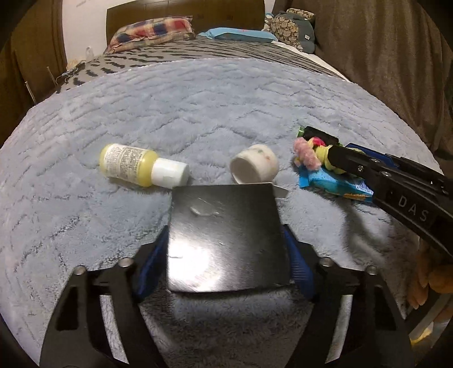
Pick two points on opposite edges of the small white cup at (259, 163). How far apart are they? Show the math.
Actual span: about 4.0 cm
Edges: (229, 165), (278, 162)
Span in the image = sqrt((278 - 229)^2 + (165 - 162)^2) = 49 px
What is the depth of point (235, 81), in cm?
29.8
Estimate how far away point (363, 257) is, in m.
0.102
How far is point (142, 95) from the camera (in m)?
0.255
